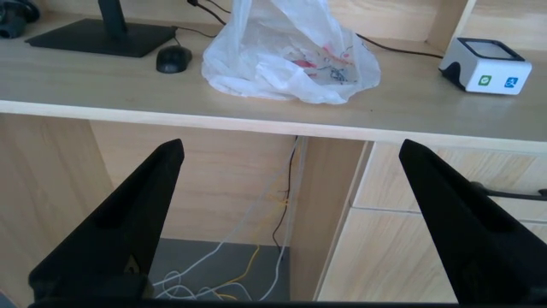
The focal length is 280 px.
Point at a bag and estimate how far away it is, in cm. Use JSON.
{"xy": [291, 52], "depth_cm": 58.5}
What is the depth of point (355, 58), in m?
0.49
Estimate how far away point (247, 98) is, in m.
0.41
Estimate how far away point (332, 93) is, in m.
0.37
